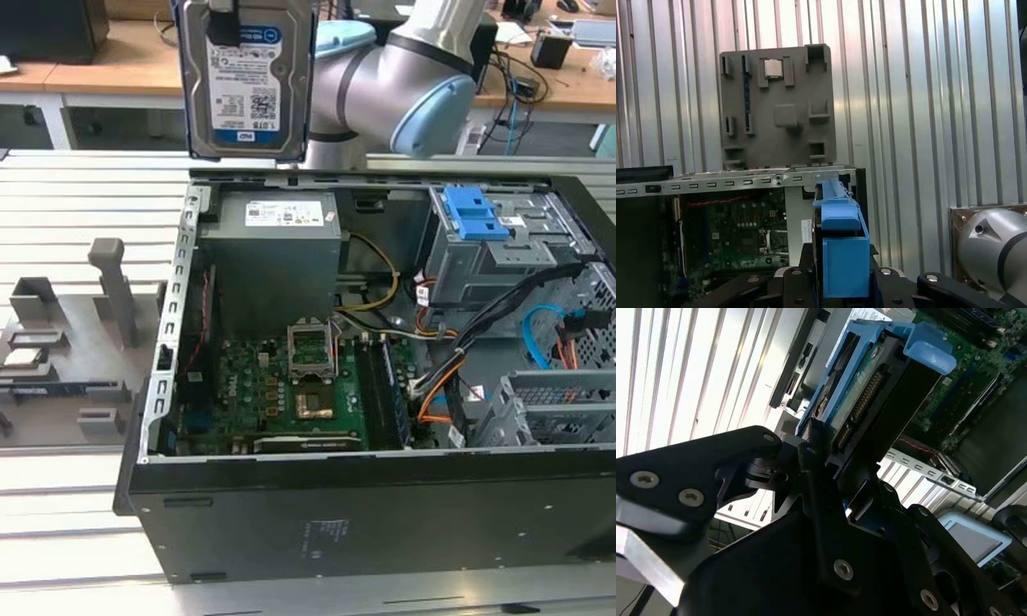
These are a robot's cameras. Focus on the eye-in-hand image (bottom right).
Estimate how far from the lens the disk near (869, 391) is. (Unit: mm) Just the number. 118
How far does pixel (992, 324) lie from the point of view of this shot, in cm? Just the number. 37.6
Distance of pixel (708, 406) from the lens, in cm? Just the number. 47.7
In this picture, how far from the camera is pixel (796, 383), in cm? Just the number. 28.9
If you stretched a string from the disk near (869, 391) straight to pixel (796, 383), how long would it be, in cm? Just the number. 18.7
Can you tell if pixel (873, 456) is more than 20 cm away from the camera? no
